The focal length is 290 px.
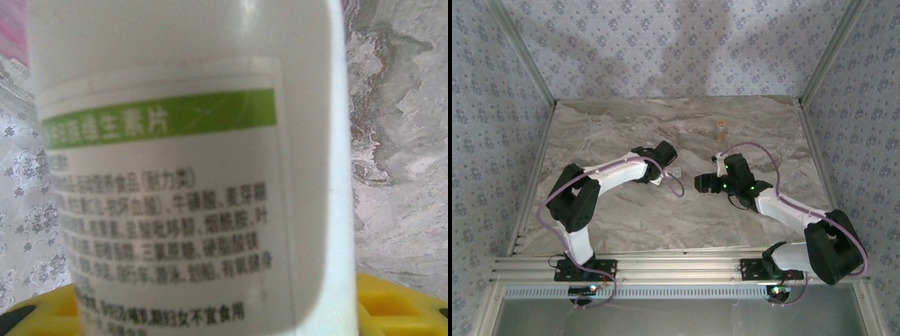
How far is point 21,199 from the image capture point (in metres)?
0.432

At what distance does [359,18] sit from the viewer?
0.288ft

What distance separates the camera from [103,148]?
4.4cm

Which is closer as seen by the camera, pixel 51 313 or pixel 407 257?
pixel 51 313

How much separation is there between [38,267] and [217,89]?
542 mm

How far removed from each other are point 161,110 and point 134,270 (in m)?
0.025

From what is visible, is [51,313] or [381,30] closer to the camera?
[51,313]

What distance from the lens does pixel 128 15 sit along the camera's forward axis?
4.2 cm

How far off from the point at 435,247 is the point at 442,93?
163 mm

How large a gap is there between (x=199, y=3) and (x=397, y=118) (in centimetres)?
10.5

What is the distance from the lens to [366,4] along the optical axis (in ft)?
0.273

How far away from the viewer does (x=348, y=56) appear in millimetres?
101

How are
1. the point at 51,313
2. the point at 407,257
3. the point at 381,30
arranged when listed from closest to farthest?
1. the point at 51,313
2. the point at 381,30
3. the point at 407,257

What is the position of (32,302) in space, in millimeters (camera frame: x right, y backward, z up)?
(-43, -66, -30)

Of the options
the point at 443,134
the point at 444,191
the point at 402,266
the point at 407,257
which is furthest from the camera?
the point at 402,266

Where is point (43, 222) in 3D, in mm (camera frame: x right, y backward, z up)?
(-282, -461, -85)

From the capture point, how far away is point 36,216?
45.1cm

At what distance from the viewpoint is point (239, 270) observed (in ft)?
0.146

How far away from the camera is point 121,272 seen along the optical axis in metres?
0.046

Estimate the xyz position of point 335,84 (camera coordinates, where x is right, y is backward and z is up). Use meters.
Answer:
(0.019, -0.050, 0.014)

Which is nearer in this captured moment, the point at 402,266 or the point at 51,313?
the point at 51,313

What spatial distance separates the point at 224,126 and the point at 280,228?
0.061 feet

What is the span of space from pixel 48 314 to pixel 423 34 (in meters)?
0.121
